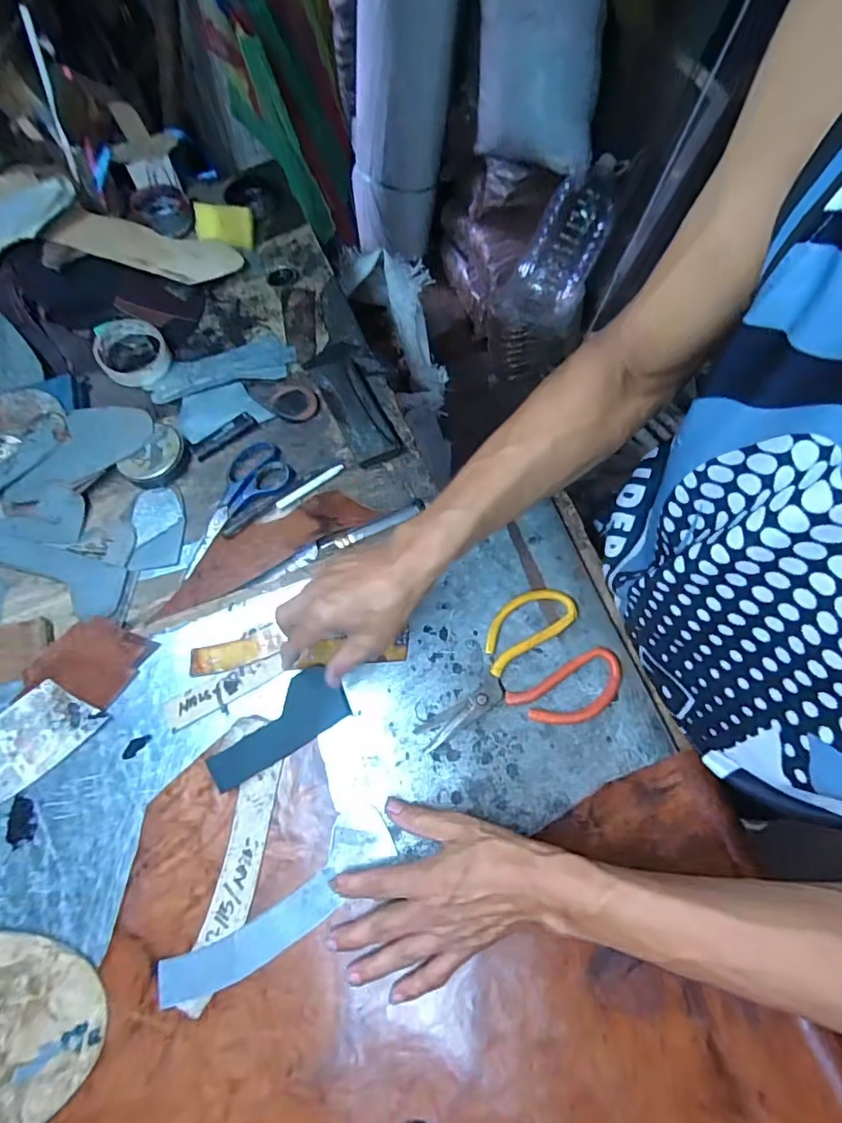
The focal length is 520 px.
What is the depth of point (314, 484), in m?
0.57
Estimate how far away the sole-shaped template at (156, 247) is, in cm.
71.9
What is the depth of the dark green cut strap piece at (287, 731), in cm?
45.8
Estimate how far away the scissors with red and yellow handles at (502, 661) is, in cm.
45.6
